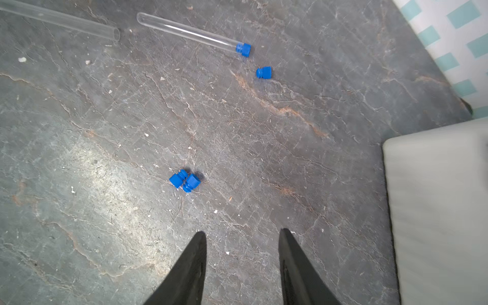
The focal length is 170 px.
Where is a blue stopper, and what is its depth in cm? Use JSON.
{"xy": [192, 182], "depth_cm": 21.8}
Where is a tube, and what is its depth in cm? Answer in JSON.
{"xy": [199, 35], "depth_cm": 25.5}
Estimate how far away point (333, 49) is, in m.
0.29
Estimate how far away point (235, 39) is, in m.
0.26
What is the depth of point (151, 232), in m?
0.22
